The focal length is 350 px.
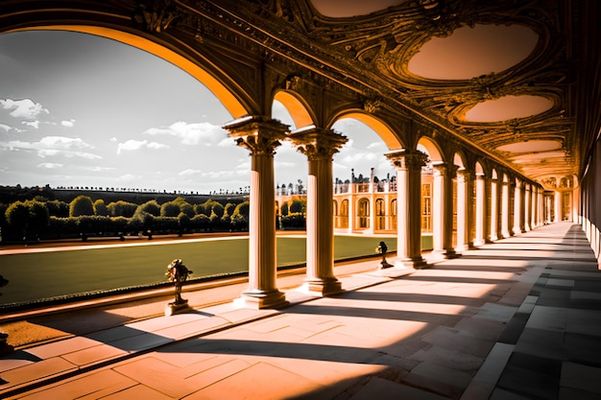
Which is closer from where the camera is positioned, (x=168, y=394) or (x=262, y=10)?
(x=168, y=394)

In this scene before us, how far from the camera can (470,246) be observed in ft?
63.3

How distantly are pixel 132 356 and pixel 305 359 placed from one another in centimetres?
248

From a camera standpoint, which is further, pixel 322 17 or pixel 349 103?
pixel 349 103

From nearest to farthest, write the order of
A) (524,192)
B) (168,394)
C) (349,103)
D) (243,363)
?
(168,394) → (243,363) → (349,103) → (524,192)

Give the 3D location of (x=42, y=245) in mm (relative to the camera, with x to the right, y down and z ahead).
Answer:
(-18795, 3290, 25484)

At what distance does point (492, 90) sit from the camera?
1105 centimetres

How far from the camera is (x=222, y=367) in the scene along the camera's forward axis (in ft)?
15.0

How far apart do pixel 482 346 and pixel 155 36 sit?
7032 mm

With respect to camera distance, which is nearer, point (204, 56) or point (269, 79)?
point (204, 56)

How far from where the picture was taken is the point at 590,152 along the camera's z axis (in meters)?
17.8

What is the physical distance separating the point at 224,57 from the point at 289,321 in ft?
17.4

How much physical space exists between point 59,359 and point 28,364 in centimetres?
34

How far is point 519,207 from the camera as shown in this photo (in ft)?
107

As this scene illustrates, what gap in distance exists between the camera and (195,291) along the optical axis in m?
10.8

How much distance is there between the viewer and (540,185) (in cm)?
4616

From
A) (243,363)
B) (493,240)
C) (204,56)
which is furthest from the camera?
(493,240)

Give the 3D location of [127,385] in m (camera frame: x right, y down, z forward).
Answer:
(-2.05, 2.19, 4.12)

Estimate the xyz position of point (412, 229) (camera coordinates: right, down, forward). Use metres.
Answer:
(4.21, 1.12, 13.15)

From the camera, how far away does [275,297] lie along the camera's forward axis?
7.68m

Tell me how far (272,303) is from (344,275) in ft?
18.2

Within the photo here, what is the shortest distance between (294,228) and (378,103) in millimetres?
41714

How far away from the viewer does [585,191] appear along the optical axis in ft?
91.1
